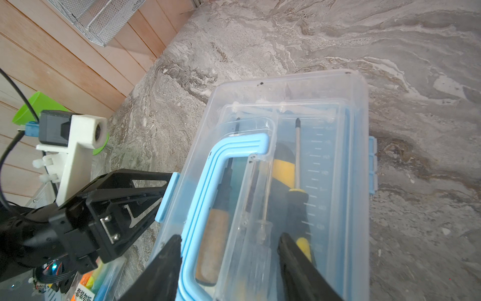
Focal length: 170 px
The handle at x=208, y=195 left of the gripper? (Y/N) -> Y.
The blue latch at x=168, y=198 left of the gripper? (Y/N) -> Y.
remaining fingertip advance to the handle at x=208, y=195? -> 5.1cm.
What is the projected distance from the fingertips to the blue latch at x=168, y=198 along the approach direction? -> 7.8cm.
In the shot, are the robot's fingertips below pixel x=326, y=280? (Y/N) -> N.
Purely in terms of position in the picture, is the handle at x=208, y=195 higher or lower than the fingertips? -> Higher.
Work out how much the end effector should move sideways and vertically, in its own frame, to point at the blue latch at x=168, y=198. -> Left 6.4cm, down 4.0cm.
